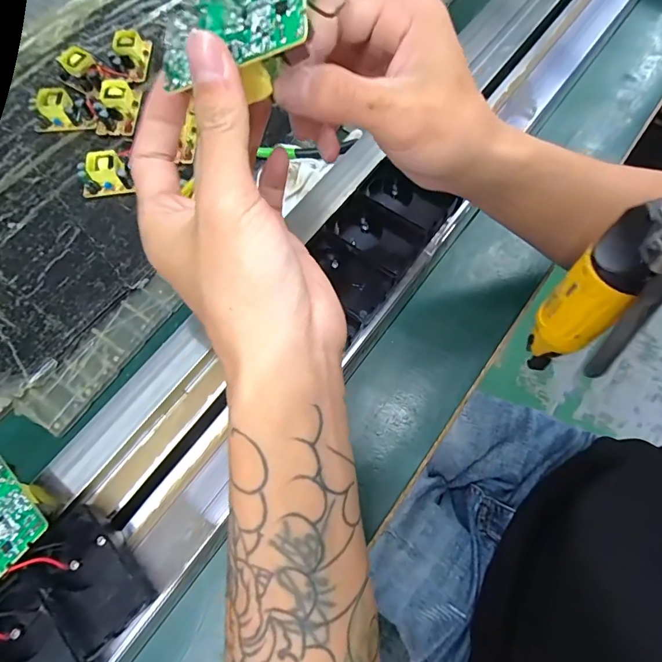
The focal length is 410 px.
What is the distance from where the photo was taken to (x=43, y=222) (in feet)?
1.272

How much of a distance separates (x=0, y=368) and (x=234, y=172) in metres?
0.310

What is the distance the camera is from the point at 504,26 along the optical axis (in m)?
0.419

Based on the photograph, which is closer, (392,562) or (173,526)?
(173,526)

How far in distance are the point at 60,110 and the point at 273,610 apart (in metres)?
0.483

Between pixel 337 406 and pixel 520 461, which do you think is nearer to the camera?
pixel 337 406

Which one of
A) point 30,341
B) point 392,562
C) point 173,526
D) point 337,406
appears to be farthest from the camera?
point 392,562

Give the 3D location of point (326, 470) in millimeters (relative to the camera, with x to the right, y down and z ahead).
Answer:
(-2, 60, 176)

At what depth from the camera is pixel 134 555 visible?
24.7 centimetres

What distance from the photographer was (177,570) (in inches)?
9.71

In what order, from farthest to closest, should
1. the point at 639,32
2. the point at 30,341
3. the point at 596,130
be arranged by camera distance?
the point at 639,32
the point at 596,130
the point at 30,341

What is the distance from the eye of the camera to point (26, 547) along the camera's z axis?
219mm

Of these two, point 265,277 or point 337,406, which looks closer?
point 265,277

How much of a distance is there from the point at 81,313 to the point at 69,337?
2.2 cm

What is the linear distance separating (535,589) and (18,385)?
42.6 centimetres

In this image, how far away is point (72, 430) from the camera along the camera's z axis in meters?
0.328

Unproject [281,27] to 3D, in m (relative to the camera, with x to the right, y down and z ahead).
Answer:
(-0.018, -0.111, 0.151)

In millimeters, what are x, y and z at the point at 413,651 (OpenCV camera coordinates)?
(80, 311, 402)

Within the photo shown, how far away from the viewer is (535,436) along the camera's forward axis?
44.3 cm

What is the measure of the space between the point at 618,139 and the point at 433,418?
369 millimetres

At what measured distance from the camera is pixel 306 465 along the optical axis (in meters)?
0.170

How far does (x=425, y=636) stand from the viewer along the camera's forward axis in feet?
1.264

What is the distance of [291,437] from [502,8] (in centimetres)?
49.5
